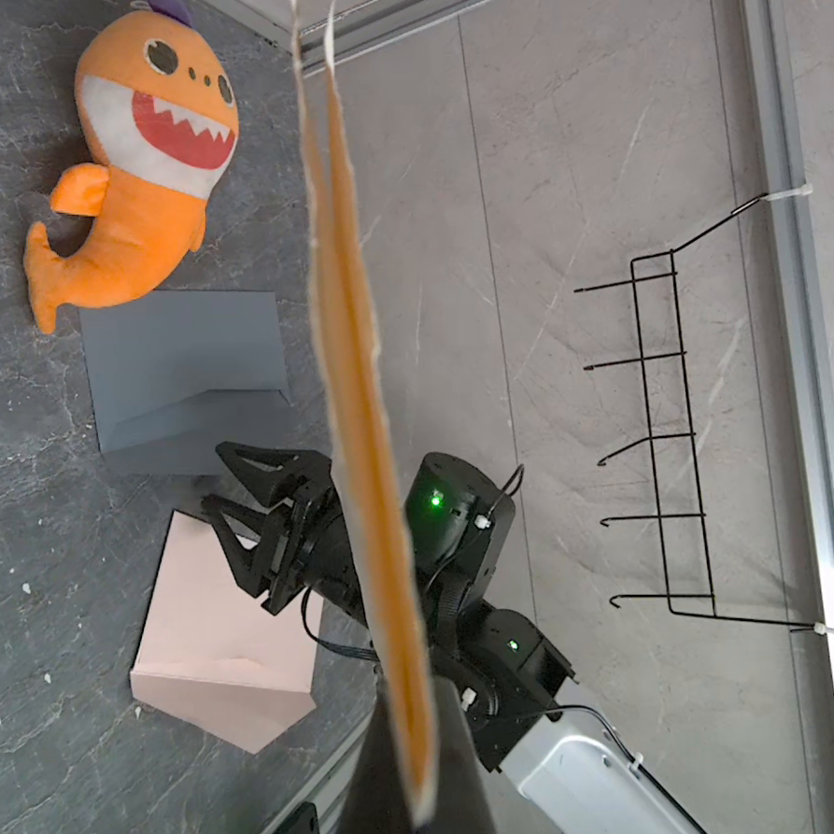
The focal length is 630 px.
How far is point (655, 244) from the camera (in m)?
0.639
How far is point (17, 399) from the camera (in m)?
0.405
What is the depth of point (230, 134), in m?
0.486
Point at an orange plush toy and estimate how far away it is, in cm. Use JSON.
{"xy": [151, 86], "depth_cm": 42.9}
